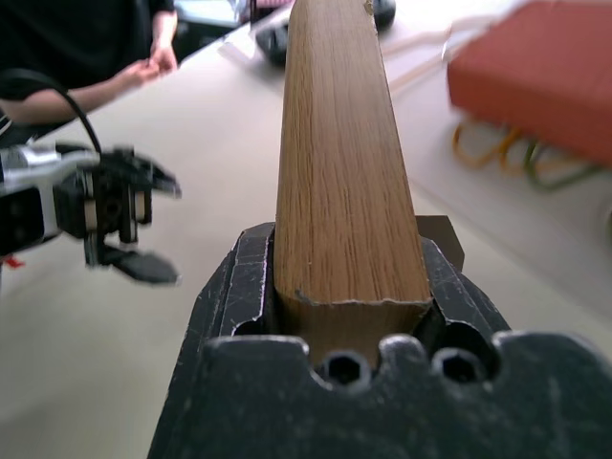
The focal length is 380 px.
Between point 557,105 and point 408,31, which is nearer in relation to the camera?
point 557,105

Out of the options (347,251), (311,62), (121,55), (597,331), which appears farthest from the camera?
(121,55)

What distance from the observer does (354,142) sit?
90 millimetres

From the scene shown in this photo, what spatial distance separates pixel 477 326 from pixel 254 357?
3.6 centimetres

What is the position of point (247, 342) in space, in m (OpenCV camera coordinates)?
(-0.009, 0.018, 0.061)

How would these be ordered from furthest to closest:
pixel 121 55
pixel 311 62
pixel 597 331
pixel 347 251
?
pixel 121 55
pixel 597 331
pixel 311 62
pixel 347 251

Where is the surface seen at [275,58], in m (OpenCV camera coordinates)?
(-0.035, -0.238, 0.524)

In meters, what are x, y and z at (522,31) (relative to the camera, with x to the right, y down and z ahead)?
(0.190, -0.170, 0.319)

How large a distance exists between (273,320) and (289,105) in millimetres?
62

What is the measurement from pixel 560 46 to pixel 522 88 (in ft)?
0.183

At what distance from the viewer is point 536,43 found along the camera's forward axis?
30.4 cm

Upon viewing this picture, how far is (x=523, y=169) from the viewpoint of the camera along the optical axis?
301 mm

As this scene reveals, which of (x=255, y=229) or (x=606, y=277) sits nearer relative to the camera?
(x=255, y=229)

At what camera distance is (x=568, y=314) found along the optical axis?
222 mm

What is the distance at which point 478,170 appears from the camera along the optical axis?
0.316 metres

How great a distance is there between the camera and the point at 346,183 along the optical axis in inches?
3.21

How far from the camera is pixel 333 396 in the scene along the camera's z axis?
5.2 centimetres

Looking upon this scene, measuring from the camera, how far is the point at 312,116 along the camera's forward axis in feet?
0.313

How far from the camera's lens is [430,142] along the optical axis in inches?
14.02

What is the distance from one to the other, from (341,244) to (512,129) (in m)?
0.314

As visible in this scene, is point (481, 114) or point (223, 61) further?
point (223, 61)

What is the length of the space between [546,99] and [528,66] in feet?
0.133

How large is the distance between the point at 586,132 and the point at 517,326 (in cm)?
14.2
